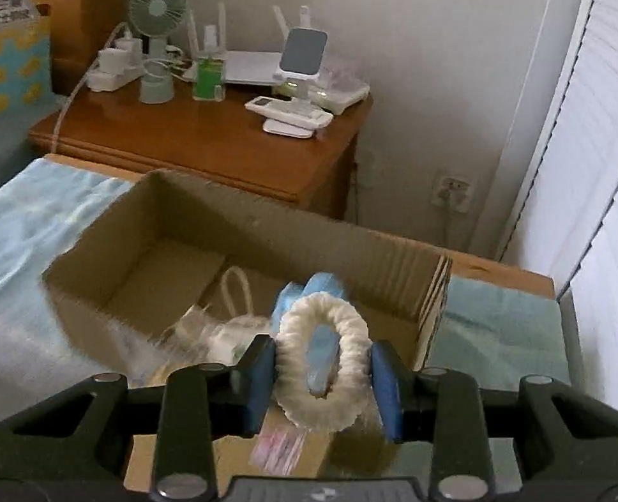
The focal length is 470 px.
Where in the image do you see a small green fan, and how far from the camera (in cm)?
(159,25), 69.0 cm

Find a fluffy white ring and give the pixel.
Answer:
(320, 361)

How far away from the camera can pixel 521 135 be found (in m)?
0.824

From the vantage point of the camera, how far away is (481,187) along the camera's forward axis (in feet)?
3.070

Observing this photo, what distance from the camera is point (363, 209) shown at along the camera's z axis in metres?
1.051

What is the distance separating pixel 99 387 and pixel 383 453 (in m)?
0.181

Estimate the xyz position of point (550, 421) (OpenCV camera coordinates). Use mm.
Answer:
(41, 30, 71)

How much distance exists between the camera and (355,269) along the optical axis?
33.3 centimetres

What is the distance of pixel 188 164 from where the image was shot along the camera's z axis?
0.607 meters

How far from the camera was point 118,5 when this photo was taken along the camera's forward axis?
823 mm

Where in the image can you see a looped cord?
(232, 312)

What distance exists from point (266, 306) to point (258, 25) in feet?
2.358

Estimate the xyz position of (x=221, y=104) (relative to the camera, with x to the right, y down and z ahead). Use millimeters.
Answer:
(-146, -242, 760)

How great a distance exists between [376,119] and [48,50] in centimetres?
65.9

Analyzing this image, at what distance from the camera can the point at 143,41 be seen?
2.629 feet

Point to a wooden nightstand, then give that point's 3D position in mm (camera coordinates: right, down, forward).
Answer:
[213,140], at (-137, -157, 662)

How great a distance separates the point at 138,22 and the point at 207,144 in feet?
0.867

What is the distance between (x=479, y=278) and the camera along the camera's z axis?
396mm

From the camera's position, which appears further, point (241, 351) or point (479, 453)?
point (241, 351)

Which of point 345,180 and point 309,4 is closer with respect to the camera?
point 309,4

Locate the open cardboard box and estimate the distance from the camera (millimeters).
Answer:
(162,242), 376 millimeters
